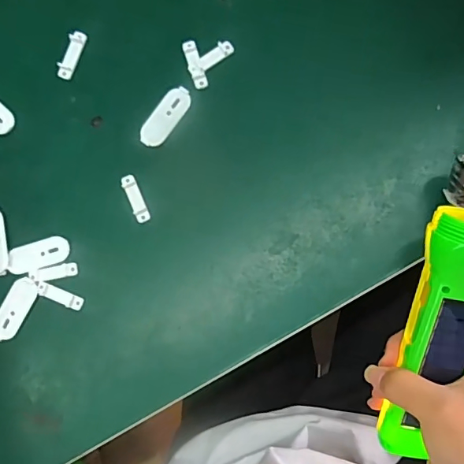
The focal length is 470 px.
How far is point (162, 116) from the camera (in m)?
0.354
